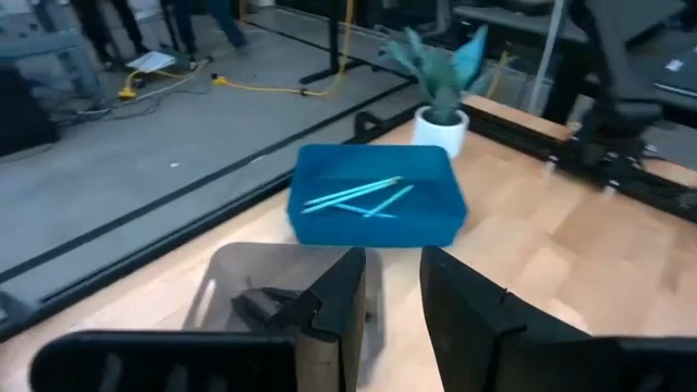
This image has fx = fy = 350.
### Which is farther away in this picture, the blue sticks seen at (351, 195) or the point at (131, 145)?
the point at (131, 145)

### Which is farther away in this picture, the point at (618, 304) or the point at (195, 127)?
the point at (195, 127)

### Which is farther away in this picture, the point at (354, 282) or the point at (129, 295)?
the point at (129, 295)

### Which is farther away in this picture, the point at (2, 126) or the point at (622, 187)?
the point at (2, 126)

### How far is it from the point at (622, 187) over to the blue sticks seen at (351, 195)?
0.48 meters

